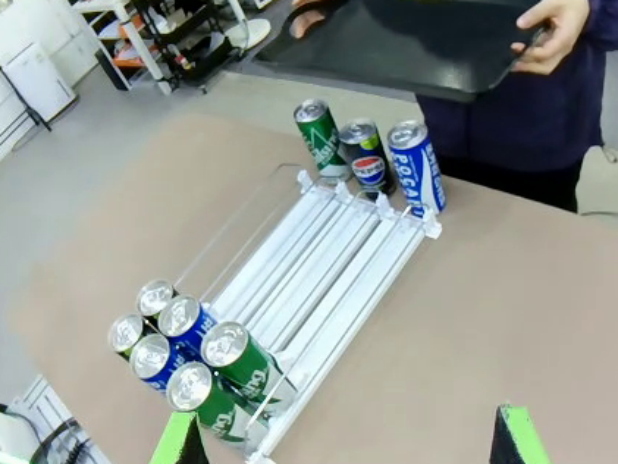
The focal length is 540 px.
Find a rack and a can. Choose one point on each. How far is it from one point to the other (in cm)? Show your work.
Rack: at (309, 254), depth ≈ 78.7 cm
Can: at (410, 144), depth ≈ 61.2 cm
Difference across the image ≈ 18.3 cm
Depth difference = 78.7 − 61.2 = 17.5 cm
Straight-line distance = √(difference across the image² + depth difference²) = √(18.3² + 17.5²) = 25.3 cm
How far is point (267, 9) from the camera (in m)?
3.22
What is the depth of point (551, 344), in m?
0.55
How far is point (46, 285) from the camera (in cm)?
104.4
